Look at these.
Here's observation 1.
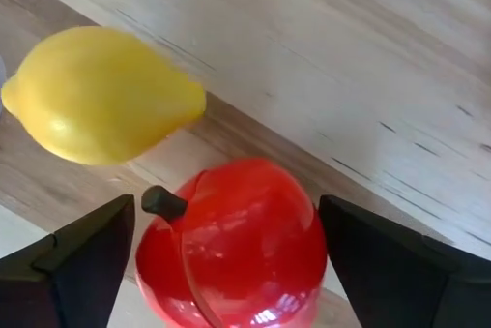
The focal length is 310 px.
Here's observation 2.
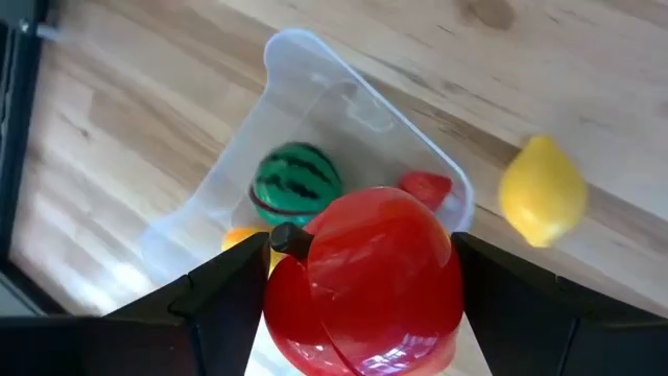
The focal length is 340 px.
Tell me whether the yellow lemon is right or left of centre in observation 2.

right

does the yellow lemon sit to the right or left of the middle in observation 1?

left

